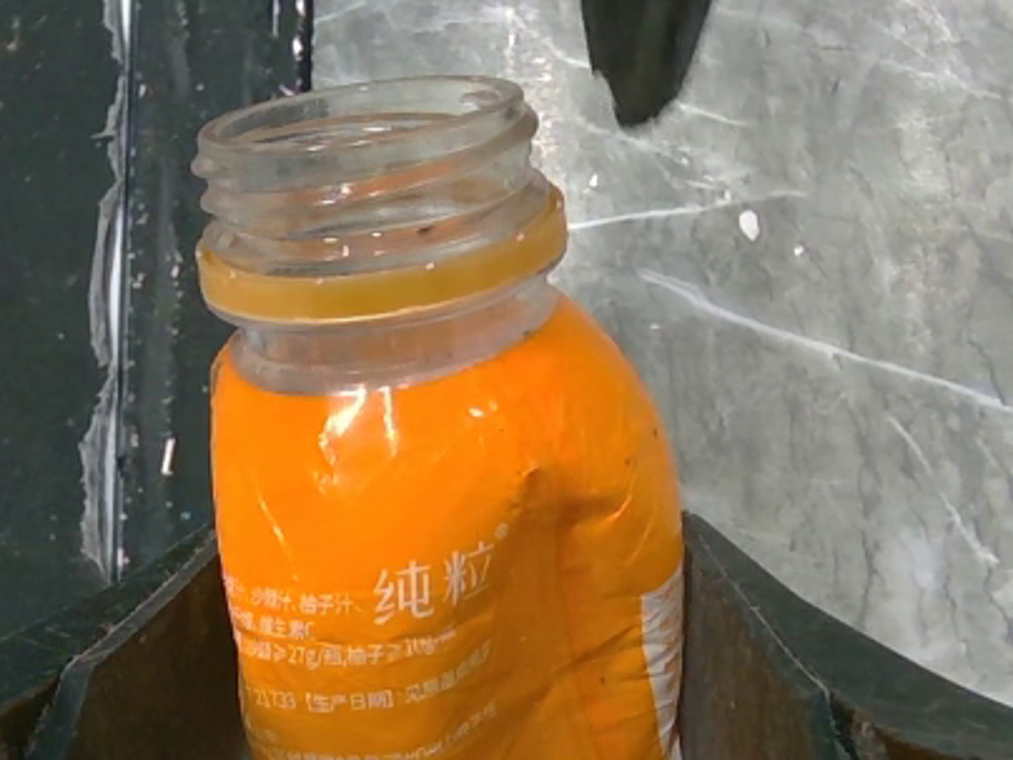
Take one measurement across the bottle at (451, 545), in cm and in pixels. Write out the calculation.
True size ≈ 5.2 cm
Edges: (226, 577), (681, 513)
Size in the image = √((681 - 226)² + (577 - 513)²) = 459 px
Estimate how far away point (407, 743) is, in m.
0.102
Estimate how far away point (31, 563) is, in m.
0.320
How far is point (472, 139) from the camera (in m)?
0.093
